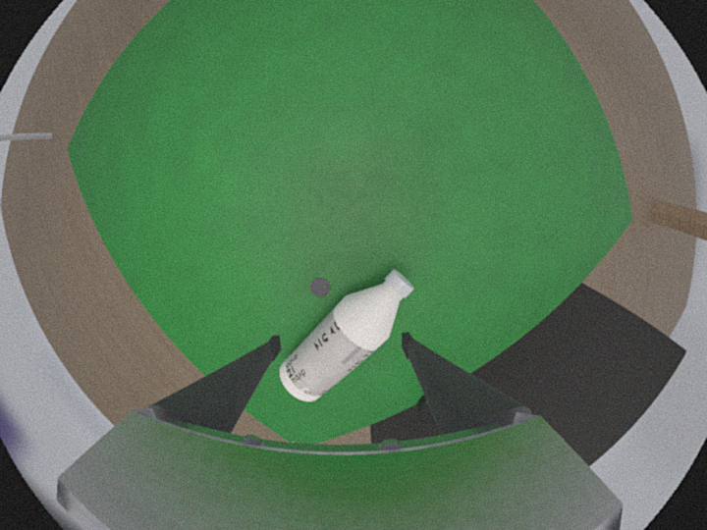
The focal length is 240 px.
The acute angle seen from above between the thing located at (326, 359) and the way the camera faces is 40°.
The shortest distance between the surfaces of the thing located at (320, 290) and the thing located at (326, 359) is 2.1 centimetres.
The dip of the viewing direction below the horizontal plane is 72°.
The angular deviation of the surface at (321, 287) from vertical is 90°.
